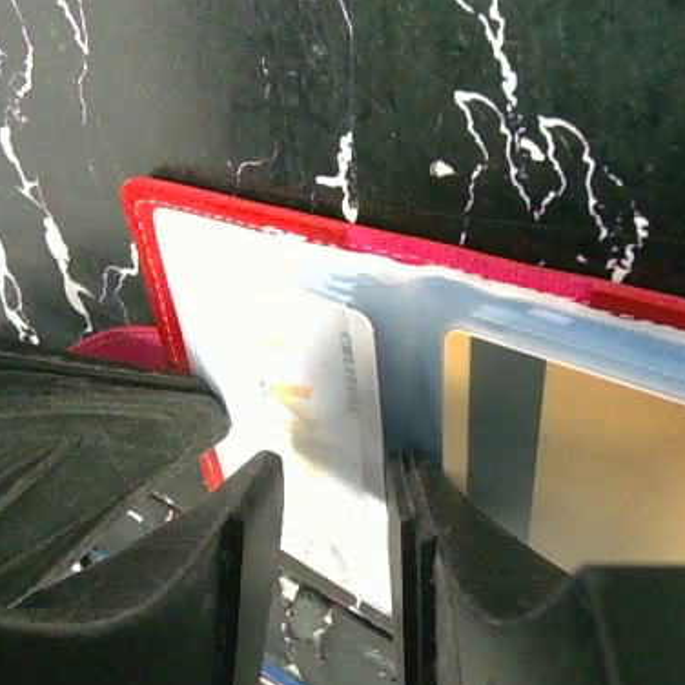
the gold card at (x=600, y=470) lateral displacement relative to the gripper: 44 millimetres to the right
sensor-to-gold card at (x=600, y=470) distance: 115 millimetres
